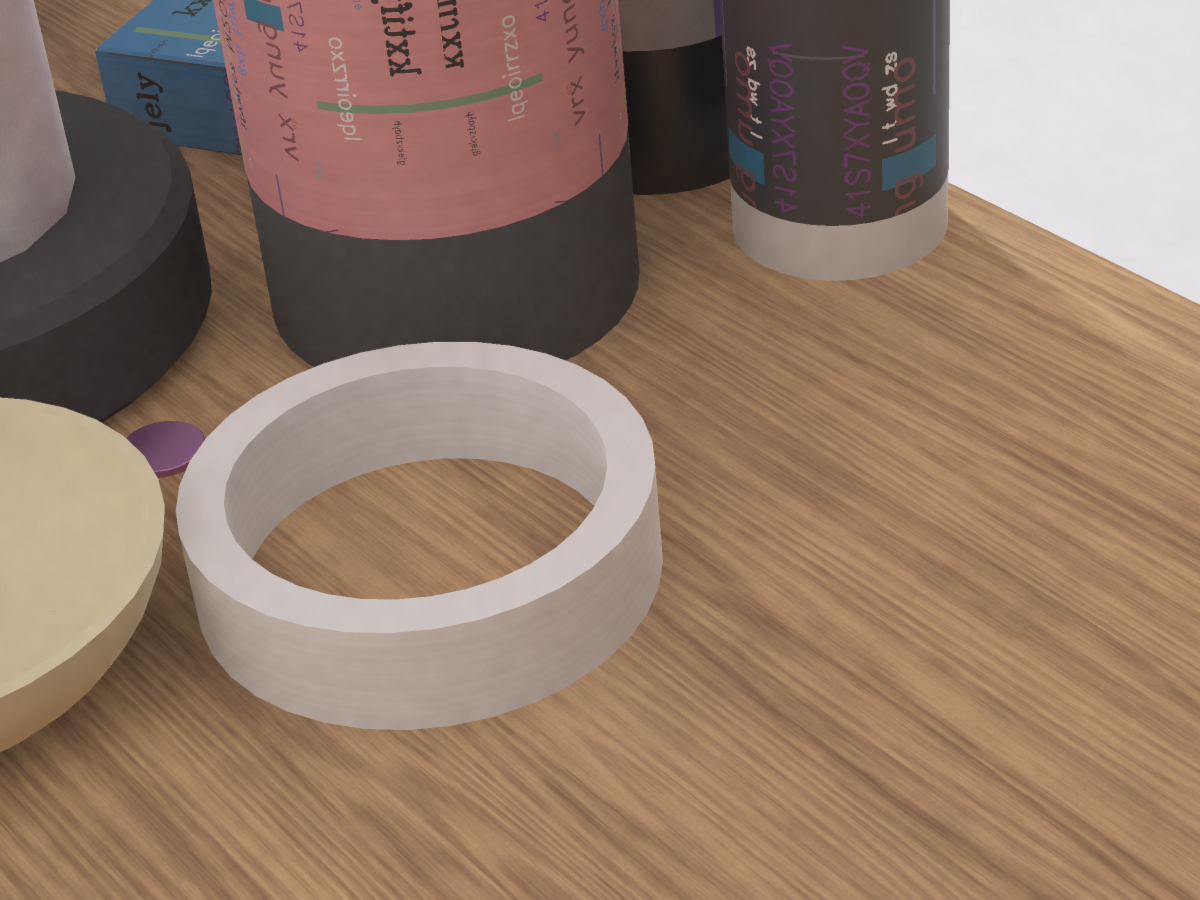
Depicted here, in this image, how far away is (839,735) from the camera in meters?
0.446

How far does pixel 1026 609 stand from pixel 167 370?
0.205 m

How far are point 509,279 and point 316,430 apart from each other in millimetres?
56

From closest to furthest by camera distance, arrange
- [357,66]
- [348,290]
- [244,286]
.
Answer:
[357,66], [348,290], [244,286]

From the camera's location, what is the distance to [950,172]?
204.0cm

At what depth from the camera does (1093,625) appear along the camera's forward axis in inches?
18.30

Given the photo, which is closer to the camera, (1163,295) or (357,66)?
(357,66)

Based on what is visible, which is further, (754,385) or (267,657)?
(754,385)

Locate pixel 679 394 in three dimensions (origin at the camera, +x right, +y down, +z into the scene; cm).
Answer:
(1.8, -1.2, 53.7)

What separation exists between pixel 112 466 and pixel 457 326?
3.48 inches

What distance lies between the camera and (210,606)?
0.465 metres

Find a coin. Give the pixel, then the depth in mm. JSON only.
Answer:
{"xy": [167, 445], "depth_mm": 533}

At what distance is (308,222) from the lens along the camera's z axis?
529mm

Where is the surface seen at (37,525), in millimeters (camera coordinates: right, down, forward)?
(-115, 15, 498)

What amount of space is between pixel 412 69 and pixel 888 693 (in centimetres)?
16.0

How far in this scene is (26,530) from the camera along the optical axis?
498 mm

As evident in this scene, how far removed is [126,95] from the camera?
64.4cm

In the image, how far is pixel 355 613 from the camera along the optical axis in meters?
0.447
